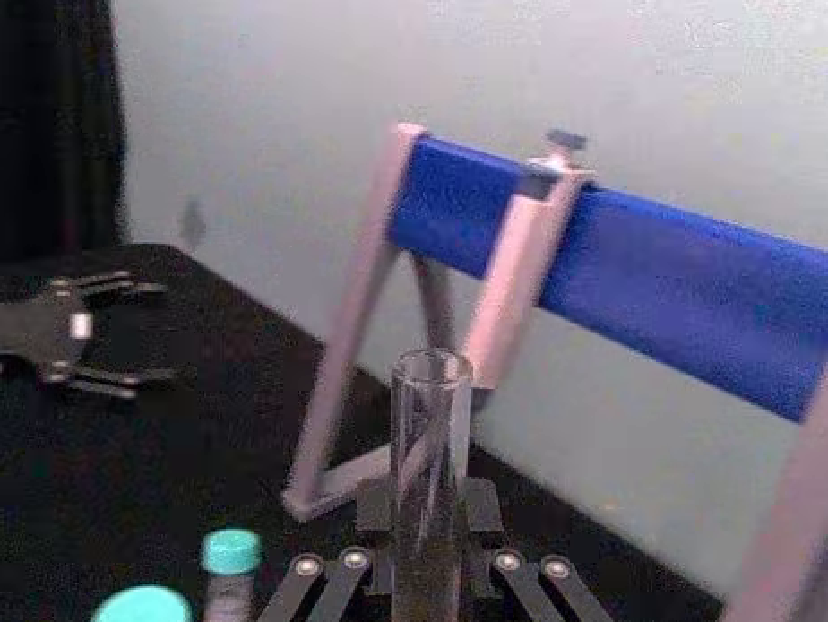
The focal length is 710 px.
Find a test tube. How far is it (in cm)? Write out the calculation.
Position in the image: (436, 366)
Edge pixels: (394, 494), (462, 497)
Apparent size = √((462 − 394)² + (497 − 494)²) = 68 px
True size ≈ 1.4 cm
Depth = focal length × true size ÷ apparent size = 710 × 1.4 ÷ 68 = 14.6 cm
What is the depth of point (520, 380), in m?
0.56
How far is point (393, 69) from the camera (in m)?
0.59
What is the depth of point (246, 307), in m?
0.81
